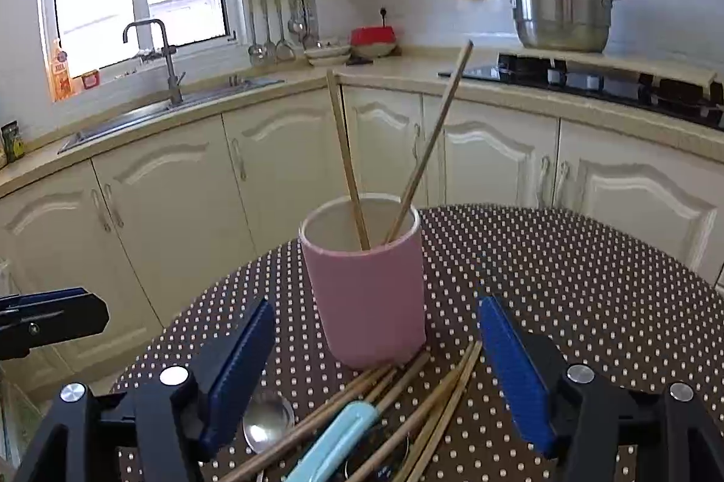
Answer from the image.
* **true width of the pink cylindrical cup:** 3.1 in
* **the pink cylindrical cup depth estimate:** 9.2 in
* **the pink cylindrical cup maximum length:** 5.0 in
